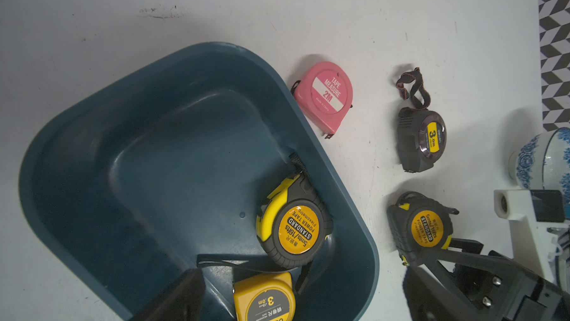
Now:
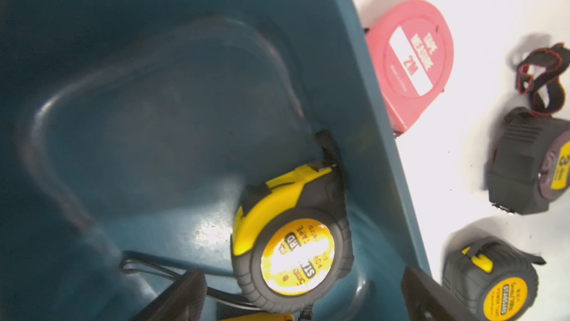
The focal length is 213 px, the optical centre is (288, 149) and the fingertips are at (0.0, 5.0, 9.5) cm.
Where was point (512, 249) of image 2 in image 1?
[424, 195]
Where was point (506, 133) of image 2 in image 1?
[399, 124]
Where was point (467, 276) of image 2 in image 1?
[396, 216]
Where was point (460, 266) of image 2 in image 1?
[392, 212]
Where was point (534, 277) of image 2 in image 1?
[442, 209]
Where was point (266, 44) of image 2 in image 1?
[243, 98]
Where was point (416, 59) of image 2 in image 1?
[330, 92]
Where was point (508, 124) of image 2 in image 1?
[400, 119]
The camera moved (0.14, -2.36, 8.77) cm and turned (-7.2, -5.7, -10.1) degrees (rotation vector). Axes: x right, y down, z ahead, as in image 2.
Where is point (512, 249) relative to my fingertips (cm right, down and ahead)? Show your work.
Match in image 1: (424, 195)
Lens distortion: small
With the camera's turn undone = (424, 195) rotated by (7.2, 5.7, 10.1) degrees = (443, 196)
Disparity in x = 443 - 512 = -69 px
Pixels from centre = 443 - 288 = 155 px
Depth = (focal length * move right - pixels from centre * move ahead) / disparity = (213 * 0.14 - 155 * 8.77) / (-69) = (29.82 - 1359.35) / (-69) = -1329.53 / (-69) = 19.3 cm
Right of the camera: about 20.5 cm
Down from the camera: about 8.5 cm
Offset = (right, down, depth) - fingertips = (20.5, 8.5, 19.3) - (0.0, 5.0, 9.5) = (20.5, 3.5, 9.8) cm
Between the fingers? no
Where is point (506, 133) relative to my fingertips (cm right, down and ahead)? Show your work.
Match in image 1: (399, 124)
Lens distortion: small
With the camera's turn undone = (399, 124) rotated by (7.2, 5.7, 10.1) degrees = (435, 118)
Disparity in x = 435 - 506 = -71 px
Pixels from centre = 435 - 288 = 147 px
Depth = (focal length * move right - pixels from centre * move ahead) / disparity = (213 * 0.14 - 147 * 8.77) / (-71) = (29.82 - 1289.19) / (-71) = -1259.37 / (-71) = 17.7 cm
Right of the camera = (x - centre x) * depth / focal length = (506 - 288) * 17.7 / 213 = 18.1 cm
Down from the camera = (y - centre y) * depth / focal length = (133 - 149) * 17.7 / 213 = -1.3 cm
Offset = (right, down, depth) - fingertips = (18.1, -1.3, 17.7) - (0.0, 5.0, 9.5) = (18.1, -6.3, 8.2) cm
Between the fingers? no
